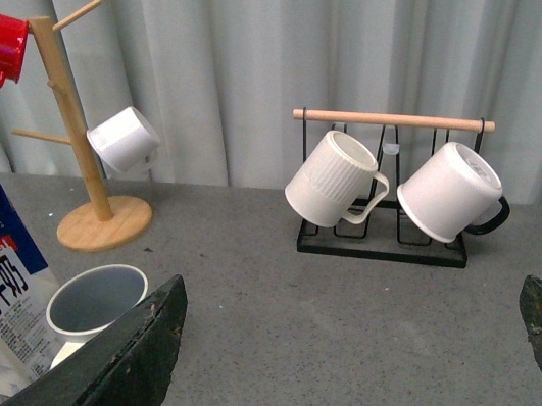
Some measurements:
Depth reading at the ribbed mug? Reply in plain English. Answer: Depth: 47.5 centimetres.
Any idea how wide the ribbed mug is? Reply in plain English. Answer: About 10.6 centimetres, judging by the image.
Estimate how far from the lens the cup is. Reply in plain English. Answer: Around 38.5 centimetres.
